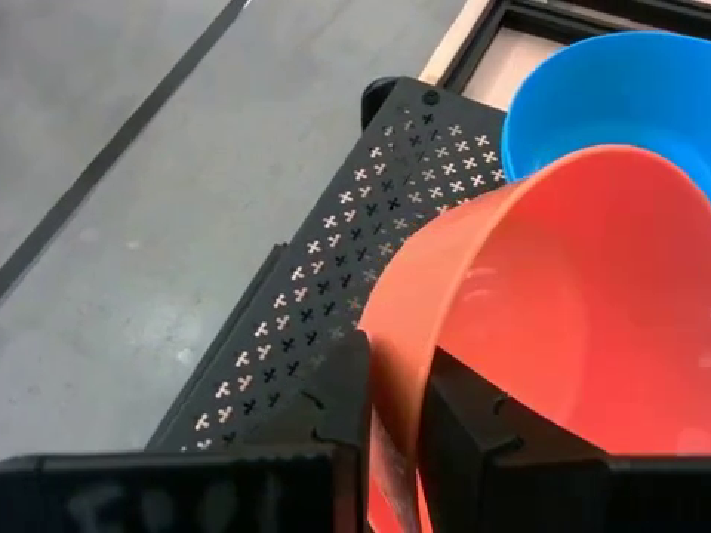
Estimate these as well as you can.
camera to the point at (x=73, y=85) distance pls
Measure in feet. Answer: 6ft
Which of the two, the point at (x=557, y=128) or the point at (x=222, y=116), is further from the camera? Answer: the point at (x=222, y=116)
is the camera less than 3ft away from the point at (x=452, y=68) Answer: yes
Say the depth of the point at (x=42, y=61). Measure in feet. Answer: 6ft
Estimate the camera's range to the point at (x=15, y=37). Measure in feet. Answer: 6ft
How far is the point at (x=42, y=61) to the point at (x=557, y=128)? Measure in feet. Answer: 7ft
